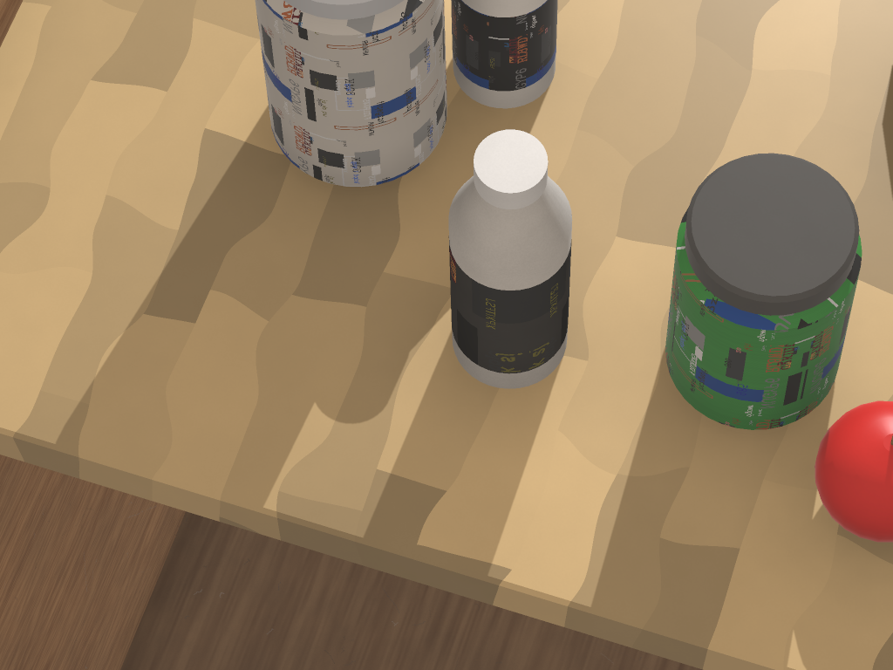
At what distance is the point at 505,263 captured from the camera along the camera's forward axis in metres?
1.22

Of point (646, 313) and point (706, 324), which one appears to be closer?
point (706, 324)

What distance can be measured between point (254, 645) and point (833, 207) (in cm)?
85.9

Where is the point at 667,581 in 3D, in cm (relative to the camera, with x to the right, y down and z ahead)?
(9.5, 10.6, 127.2)

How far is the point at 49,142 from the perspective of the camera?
54.34 inches

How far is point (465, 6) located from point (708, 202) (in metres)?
0.17

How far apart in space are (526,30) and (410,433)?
0.619ft

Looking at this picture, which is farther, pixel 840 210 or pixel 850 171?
pixel 850 171

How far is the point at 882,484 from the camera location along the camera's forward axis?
1235mm

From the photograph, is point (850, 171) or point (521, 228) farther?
point (850, 171)

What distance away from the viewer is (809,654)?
125.5 cm

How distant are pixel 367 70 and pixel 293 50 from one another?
33mm

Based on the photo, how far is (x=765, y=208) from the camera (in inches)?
48.04

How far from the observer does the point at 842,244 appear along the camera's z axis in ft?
3.98

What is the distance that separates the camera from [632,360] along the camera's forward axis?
1.32 meters

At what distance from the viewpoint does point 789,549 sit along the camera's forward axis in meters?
1.28

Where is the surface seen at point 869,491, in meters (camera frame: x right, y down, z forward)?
(0.177, 0.065, 1.237)
